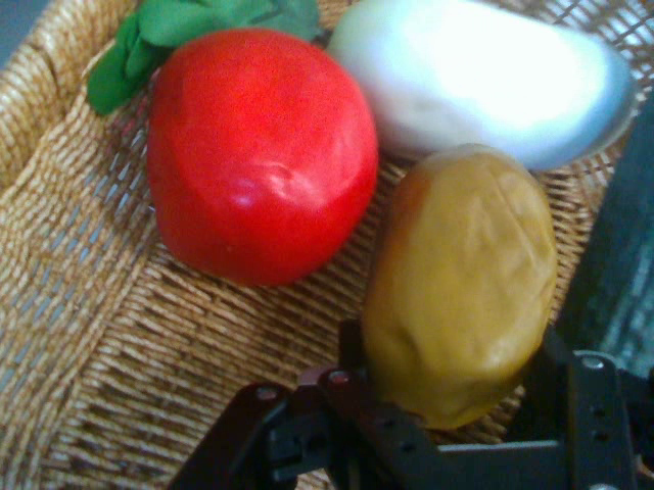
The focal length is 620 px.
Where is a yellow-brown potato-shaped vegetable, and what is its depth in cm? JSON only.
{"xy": [459, 285], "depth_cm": 14.6}
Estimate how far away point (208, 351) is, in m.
0.210
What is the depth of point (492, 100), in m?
0.205
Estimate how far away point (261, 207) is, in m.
0.162
